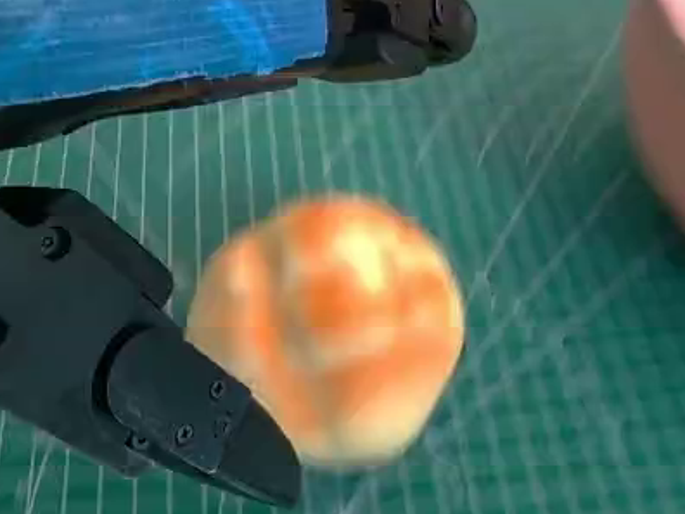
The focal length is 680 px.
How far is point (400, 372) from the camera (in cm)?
16.0
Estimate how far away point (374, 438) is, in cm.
16.2
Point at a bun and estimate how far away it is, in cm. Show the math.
Location: (329, 326)
Opposite edges: (252, 225), (429, 416)
Size in the image = sqrt((429 - 252)**2 + (416 - 225)**2) = 260 px
Actual size ~ 6.6 cm
Distance = focal length * actual size / size in the image = 680 * 6.6 / 260 = 17.3 cm
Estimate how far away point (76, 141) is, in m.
0.238
